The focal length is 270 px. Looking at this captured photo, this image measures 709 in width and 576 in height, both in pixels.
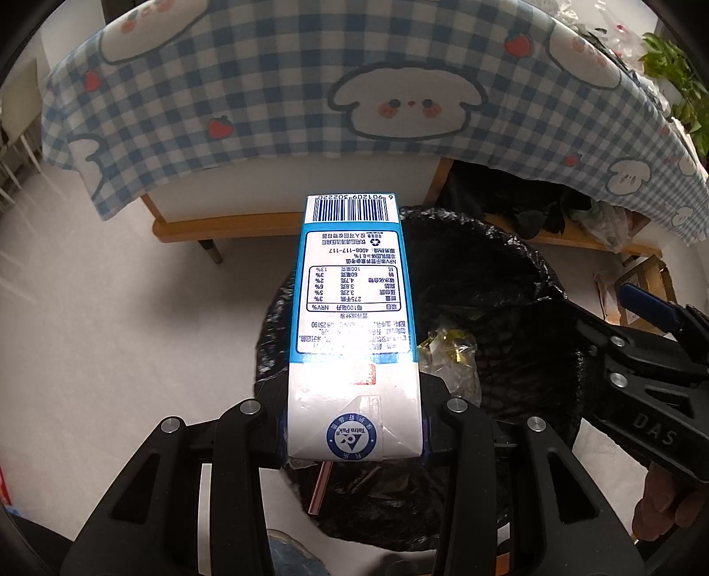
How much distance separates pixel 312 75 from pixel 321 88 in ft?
0.045

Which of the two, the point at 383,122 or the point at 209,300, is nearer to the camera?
the point at 383,122

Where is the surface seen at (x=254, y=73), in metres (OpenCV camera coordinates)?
(-0.071, -0.158, 0.142)

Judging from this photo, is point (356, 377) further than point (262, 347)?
No

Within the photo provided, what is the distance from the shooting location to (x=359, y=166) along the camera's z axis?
28.1 cm

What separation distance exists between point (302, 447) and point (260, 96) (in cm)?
22.3

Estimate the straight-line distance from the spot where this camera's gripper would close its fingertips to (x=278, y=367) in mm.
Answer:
63

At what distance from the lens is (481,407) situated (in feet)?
0.989

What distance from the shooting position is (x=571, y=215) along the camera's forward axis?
0.380 meters

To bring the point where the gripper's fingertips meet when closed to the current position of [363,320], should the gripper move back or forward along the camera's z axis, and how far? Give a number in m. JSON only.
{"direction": "back", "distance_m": 0.041}

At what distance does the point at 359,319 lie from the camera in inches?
3.51

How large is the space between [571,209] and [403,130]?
40.1 centimetres

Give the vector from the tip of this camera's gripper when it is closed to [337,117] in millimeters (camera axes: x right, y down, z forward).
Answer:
(-12, -176, 60)

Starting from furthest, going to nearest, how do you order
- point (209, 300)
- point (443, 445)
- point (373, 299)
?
1. point (209, 300)
2. point (373, 299)
3. point (443, 445)

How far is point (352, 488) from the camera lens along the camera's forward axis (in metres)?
0.158

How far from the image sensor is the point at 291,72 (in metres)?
0.147

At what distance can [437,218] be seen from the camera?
232 mm

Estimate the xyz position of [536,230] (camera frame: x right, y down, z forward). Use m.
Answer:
(0.291, -0.095, 0.352)

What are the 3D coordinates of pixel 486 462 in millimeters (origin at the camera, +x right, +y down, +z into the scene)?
(33, 42, 51)

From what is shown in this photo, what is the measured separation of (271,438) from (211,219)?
0.351 metres

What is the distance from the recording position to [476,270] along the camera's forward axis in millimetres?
264

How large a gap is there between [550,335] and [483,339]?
0.316 feet

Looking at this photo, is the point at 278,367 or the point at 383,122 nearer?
the point at 278,367

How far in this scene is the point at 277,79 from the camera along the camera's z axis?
15.0 centimetres

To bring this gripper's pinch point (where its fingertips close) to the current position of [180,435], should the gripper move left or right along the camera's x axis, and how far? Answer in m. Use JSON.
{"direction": "left", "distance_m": 0.048}

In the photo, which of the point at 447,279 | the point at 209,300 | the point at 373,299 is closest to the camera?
the point at 373,299

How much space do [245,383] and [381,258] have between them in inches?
15.71
